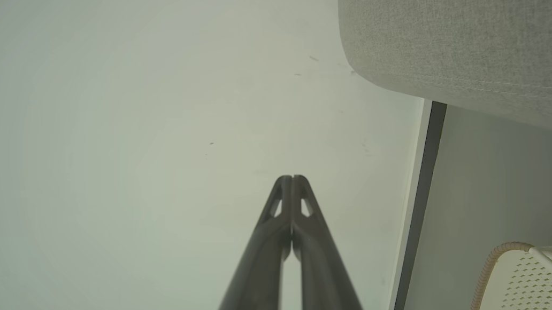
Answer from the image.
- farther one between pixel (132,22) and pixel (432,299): Pixel (432,299).
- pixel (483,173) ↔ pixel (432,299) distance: 417 millimetres.
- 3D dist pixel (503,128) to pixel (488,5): 465 millimetres.
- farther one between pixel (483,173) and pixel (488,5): Pixel (483,173).
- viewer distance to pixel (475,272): 526 millimetres.
